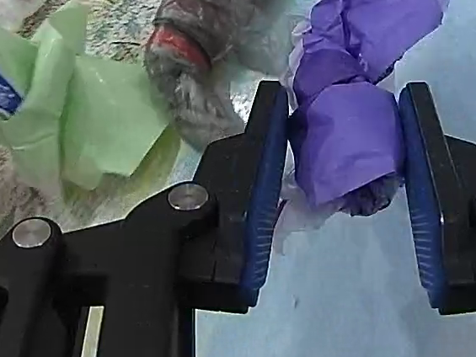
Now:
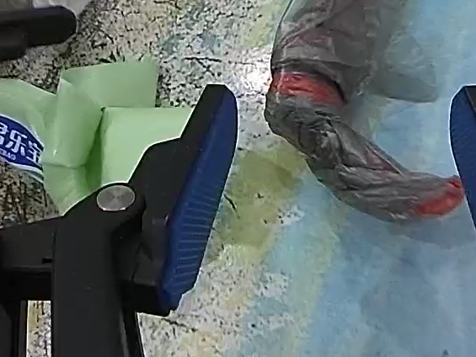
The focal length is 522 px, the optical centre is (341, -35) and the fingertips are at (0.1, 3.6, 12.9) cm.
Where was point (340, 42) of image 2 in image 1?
[211, 13]
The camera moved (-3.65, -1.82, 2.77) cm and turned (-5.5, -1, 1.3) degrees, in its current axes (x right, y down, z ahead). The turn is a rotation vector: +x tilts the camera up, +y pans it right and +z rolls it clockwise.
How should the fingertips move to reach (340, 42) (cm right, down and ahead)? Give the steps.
In image 1: (211, 13)
Lens distortion: small
Without the rotation = (211, 13) rotated by (5.5, 1, -1.3) degrees = (222, -35)
Disparity in x = 222 - 340 = -118 px
Pixels from centre = 222 - 341 = -119 px
Depth = (focal length × move right - pixels from centre × move ahead) / disparity = (522 × (-3.65) - (-119) × 2.77) / (-118) = (-1905.3 - (-329.63)) / (-118) = -1575.67 / (-118) = 13.4 cm
Right of the camera = (x - centre x) × depth / focal length = (340 - 341) × 13.4 / 522 = 0.0 cm
Down from the camera = (y - centre y) × depth / focal length = (42 - (-35)) × 13.4 / 522 = 2.0 cm
Offset = (right, down, depth) - fingertips = (0.0, 2.0, 13.4) - (0.1, 3.6, 12.9) = (-0.1, -1.6, 0.5) cm
Is that point where the fingertips would close? maybe
